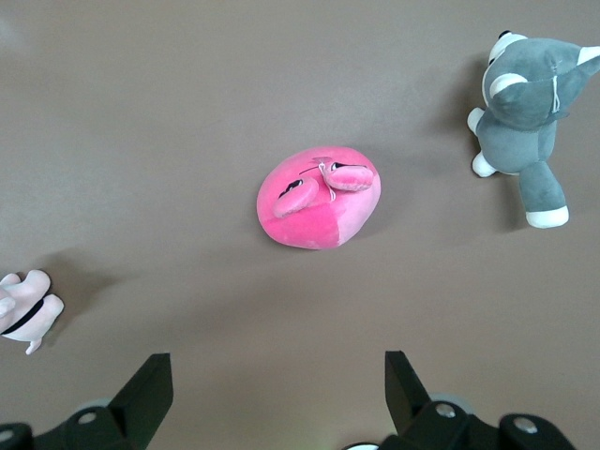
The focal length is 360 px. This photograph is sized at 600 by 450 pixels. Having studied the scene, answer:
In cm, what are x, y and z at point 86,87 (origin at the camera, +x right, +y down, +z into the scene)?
(-35.8, -23.1, 59.8)

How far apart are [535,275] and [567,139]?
0.233 m

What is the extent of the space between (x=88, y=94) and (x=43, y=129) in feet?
0.332

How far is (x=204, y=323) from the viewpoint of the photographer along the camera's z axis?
65.8 centimetres

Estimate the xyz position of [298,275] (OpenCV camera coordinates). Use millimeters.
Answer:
(-7, 85, 639)

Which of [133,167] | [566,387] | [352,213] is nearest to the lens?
[352,213]

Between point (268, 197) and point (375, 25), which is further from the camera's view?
point (375, 25)

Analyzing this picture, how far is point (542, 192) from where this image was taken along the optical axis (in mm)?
512

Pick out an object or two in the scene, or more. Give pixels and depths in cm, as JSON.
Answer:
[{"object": "puppy", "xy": [24, 309], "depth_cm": 58.8}, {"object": "husky", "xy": [524, 123], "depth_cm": 47.9}, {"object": "pink toy", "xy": [319, 202], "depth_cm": 46.1}]

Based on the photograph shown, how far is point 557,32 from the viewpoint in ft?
1.849

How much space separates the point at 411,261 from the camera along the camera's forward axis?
62.9cm

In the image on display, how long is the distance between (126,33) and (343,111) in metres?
0.374

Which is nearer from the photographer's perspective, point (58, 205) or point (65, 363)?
point (58, 205)

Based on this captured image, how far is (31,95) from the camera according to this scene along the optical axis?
60.1cm

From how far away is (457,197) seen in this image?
0.610 meters

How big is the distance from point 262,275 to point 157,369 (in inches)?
19.96

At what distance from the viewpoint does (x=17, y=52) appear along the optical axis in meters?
0.591

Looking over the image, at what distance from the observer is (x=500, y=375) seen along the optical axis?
2.157 ft
